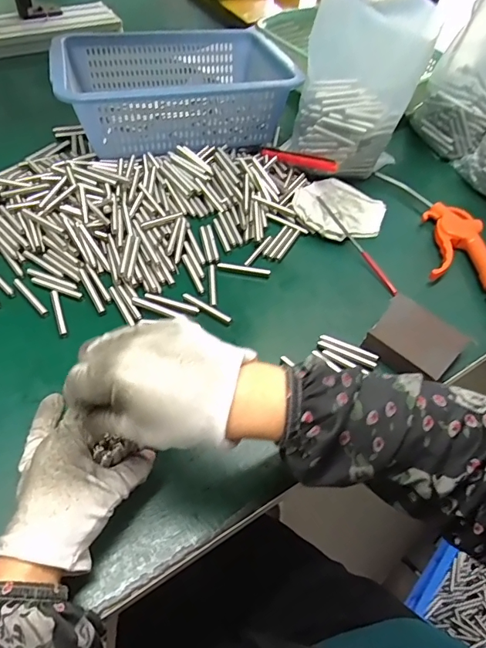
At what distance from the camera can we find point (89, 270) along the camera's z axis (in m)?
0.473

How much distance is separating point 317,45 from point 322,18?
0.031 m

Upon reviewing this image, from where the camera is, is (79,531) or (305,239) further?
(305,239)

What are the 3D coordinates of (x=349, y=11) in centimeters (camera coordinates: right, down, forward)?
(11.9, -35.0, 49.6)

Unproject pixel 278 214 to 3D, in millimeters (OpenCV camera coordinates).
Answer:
(44, -139, 559)

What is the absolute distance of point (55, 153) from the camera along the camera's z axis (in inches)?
23.56

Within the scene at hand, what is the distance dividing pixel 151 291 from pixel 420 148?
1.747ft

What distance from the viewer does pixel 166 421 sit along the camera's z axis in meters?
0.248

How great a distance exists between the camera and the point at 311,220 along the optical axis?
1.743 ft

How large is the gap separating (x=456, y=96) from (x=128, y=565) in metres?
0.726

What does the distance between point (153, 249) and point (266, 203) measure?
16.4cm

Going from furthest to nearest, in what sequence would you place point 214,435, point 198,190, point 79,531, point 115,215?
point 198,190
point 115,215
point 79,531
point 214,435

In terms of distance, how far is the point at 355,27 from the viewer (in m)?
0.506

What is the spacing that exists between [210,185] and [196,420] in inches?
15.72

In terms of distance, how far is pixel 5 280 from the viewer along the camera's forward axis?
458mm

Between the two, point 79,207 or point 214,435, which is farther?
point 79,207

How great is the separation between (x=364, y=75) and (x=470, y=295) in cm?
30.4

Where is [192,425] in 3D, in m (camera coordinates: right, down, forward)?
(-0.028, 0.057, 0.247)

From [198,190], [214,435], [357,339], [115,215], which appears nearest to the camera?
[214,435]

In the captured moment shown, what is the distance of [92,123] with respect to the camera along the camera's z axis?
541mm

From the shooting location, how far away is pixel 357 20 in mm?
498

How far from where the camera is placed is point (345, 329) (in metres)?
0.452

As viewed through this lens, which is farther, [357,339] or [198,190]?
[198,190]
